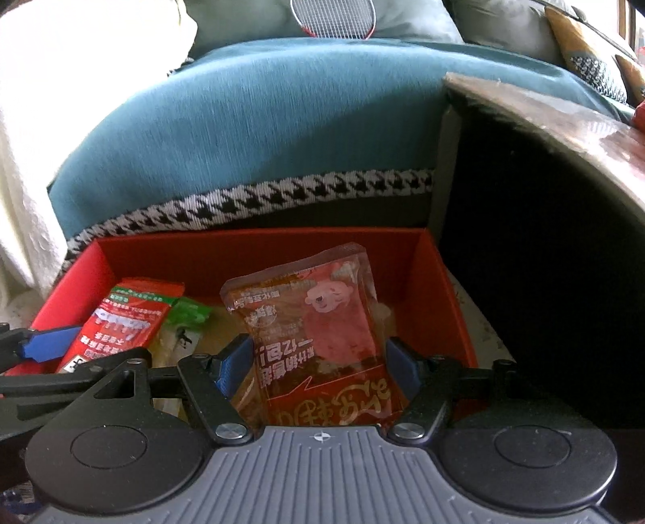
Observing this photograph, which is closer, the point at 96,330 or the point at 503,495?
the point at 503,495

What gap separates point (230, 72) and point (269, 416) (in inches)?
9.34

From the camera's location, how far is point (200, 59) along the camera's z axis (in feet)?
1.391

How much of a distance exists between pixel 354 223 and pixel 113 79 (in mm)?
334

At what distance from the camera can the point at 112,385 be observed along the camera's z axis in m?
0.065

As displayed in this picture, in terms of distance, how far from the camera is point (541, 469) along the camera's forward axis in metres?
0.036

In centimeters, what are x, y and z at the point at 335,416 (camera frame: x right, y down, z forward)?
(0.6, 6.3, 11.9)

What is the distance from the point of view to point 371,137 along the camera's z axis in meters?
0.210

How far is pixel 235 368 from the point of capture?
10.3 centimetres

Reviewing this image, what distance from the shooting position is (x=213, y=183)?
19.4 centimetres

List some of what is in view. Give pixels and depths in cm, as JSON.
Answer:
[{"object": "box", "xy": [258, 249], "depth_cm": 21.1}, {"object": "dark table", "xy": [543, 201], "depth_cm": 13.6}, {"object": "green-topped packet", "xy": [185, 322], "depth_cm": 21.3}]

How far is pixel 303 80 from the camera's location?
188 mm

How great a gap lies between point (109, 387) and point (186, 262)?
0.169m

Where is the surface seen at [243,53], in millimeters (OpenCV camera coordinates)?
(-138, -381, 412)

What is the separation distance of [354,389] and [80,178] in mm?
255

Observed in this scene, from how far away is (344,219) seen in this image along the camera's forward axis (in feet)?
0.805

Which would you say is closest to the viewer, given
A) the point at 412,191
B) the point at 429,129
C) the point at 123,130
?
the point at 123,130

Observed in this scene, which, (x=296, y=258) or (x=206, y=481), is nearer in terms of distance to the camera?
(x=206, y=481)
